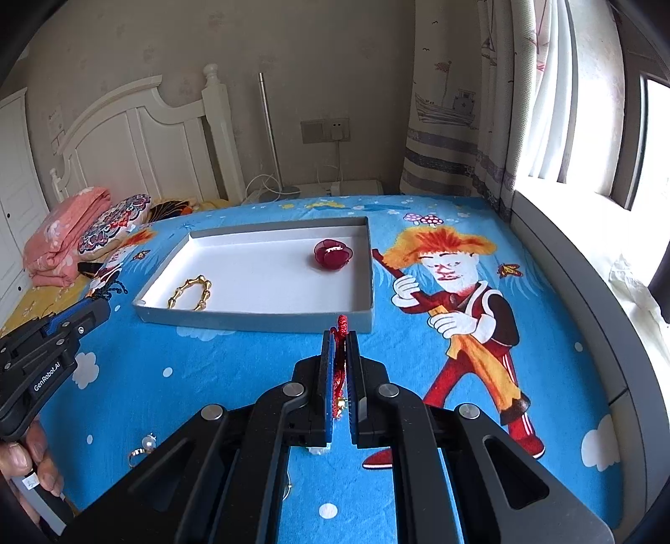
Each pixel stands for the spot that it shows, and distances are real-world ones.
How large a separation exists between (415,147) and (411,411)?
687 millimetres

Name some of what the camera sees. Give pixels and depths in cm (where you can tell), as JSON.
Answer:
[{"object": "tray", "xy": [256, 320], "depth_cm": 23.6}, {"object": "window ledge", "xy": [586, 301]}, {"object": "red corded bracelet", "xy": [340, 368]}]

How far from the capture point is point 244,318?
9.29 inches

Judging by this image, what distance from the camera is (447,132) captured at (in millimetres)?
517

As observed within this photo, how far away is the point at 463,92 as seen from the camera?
442mm

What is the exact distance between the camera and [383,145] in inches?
33.71

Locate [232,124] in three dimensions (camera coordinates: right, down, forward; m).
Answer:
(-0.402, -0.591, 0.815)

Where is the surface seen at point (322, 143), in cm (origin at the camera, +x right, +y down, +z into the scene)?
(-5.1, -49.2, 86.7)

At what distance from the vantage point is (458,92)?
1.468ft

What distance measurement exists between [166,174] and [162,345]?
3.329 ft

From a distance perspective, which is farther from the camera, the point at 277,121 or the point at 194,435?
the point at 277,121

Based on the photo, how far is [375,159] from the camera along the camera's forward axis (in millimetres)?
890

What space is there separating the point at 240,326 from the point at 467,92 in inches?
26.16

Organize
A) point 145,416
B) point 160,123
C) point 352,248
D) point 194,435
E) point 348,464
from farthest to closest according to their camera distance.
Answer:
1. point 160,123
2. point 352,248
3. point 145,416
4. point 348,464
5. point 194,435

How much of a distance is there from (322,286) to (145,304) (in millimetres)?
240

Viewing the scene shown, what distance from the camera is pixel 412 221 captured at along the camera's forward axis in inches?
15.42

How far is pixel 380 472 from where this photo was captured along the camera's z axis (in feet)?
0.472

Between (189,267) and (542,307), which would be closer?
(542,307)
